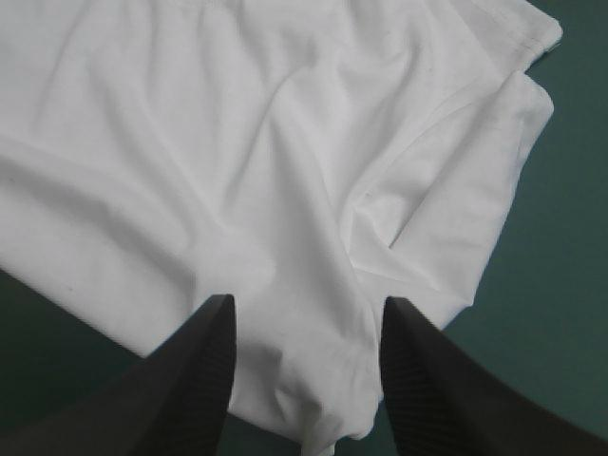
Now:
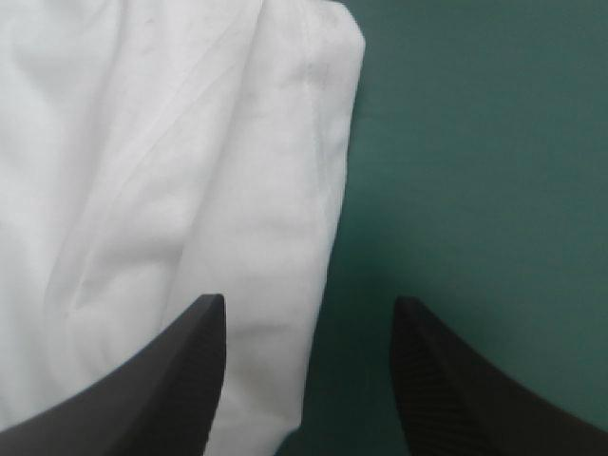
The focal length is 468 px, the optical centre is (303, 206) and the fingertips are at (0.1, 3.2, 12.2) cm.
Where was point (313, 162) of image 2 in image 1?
[511, 164]
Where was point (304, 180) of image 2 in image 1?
[507, 170]
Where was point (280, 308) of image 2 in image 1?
[479, 235]
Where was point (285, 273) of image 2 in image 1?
[486, 216]
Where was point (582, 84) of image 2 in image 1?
out of view
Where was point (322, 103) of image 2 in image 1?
[524, 134]
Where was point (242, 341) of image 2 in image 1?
[450, 248]
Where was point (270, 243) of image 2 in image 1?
[482, 198]
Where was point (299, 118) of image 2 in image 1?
[510, 138]
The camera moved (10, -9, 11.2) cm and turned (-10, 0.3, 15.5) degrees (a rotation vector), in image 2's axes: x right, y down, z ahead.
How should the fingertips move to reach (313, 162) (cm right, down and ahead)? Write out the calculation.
Match in image 1: (511, 164)
Lens distortion: small
Without the rotation = (511, 164) rotated by (10, -0.3, -15.5) degrees = (486, 24)
Disparity in x = 486 - 313 = 173 px
Pixels from centre = 486 - 303 = 183 px
Depth = (focal length × move right - pixels from centre × move ahead) / disparity = (468 × 10 - 183 × 11.2) / 173 = (4680 - 2049.6) / 173 = 2630.4 / 173 = 15.2 cm
Right of the camera = (x - centre x) × depth / focal length = (313 - 303) × 15.2 / 468 = 0.3 cm
Down from the camera = (y - centre y) × depth / focal length = (162 - 206) × 15.2 / 468 = -1.4 cm
Offset = (right, down, depth) - fingertips = (0.3, -1.4, 15.2) - (0.1, 3.2, 12.2) = (0.2, -4.6, 3.0) cm
Between the fingers? no
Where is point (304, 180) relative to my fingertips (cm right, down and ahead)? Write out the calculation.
Match in image 1: (507, 170)
Lens distortion: small
Without the rotation = (507, 170) rotated by (10, -0.3, -15.5) degrees = (483, 31)
Disparity in x = 483 - 304 = 179 px
Pixels from centre = 483 - 303 = 180 px
Depth = (focal length × move right - pixels from centre × move ahead) / disparity = (468 × 10 - 180 × 11.2) / 179 = (4680 - 2016) / 179 = 2664 / 179 = 14.9 cm
Right of the camera = (x - centre x) × depth / focal length = (304 - 303) × 14.9 / 468 = 0.0 cm
Down from the camera = (y - centre y) × depth / focal length = (180 - 206) × 14.9 / 468 = -0.8 cm
Offset = (right, down, depth) - fingertips = (0.0, -0.8, 14.9) - (0.1, 3.2, 12.2) = (-0.1, -4.0, 2.7) cm
Between the fingers? no
